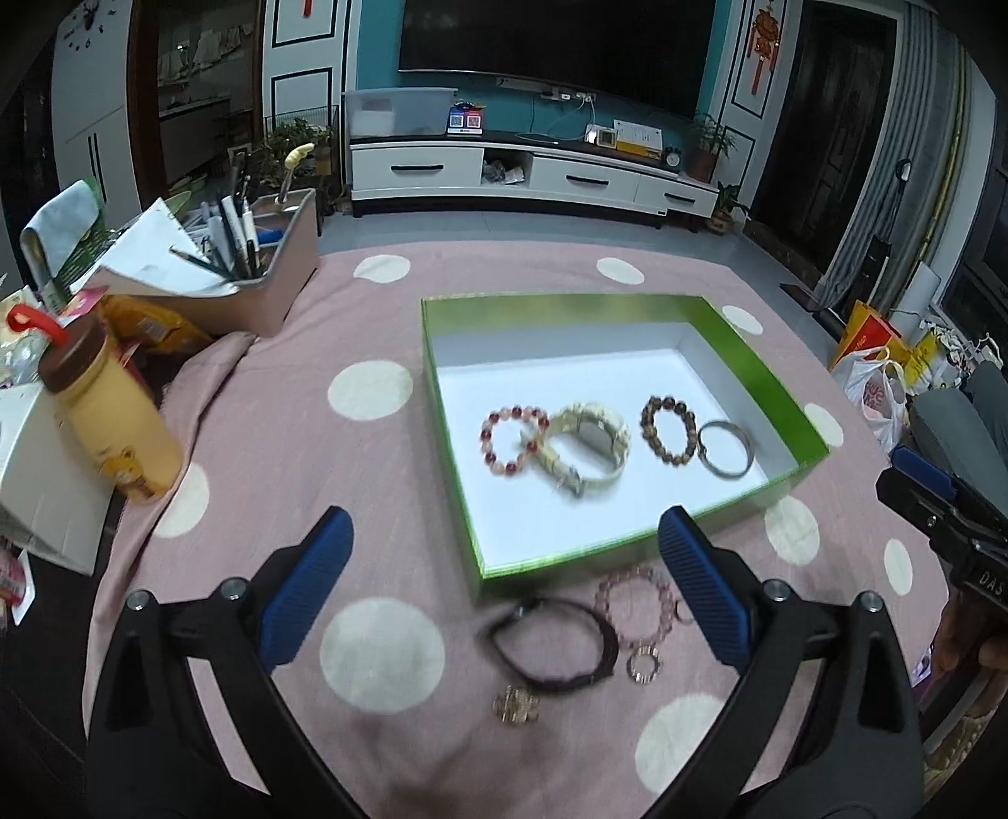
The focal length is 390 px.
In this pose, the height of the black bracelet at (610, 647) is 1.7 centimeters.
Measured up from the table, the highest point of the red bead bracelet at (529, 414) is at 2.6 centimeters.
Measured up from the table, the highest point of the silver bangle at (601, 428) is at 4.0 centimeters.
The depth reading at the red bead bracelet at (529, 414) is 29.9 centimeters.
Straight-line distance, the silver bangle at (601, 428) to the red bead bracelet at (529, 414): 6.0 centimeters.
